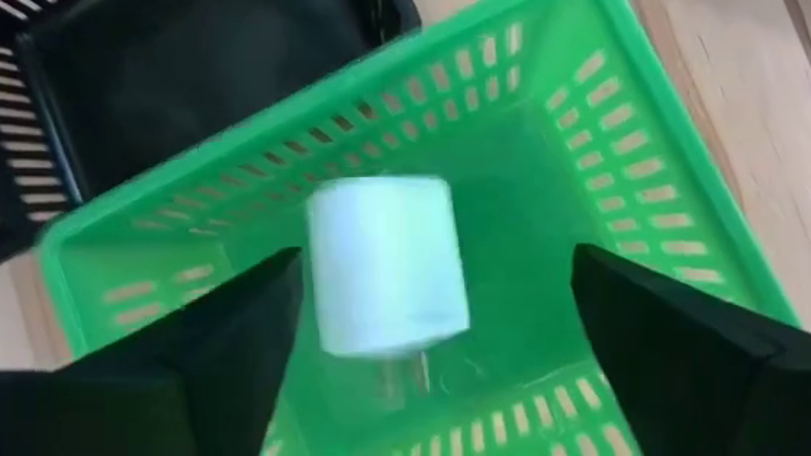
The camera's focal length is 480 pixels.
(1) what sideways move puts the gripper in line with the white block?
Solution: Around 1.6 cm to the left.
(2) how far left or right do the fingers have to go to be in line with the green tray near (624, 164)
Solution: Best guess: 4.7 cm to the right.
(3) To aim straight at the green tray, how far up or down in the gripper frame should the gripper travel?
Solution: Moving 1.9 cm up aligns it.
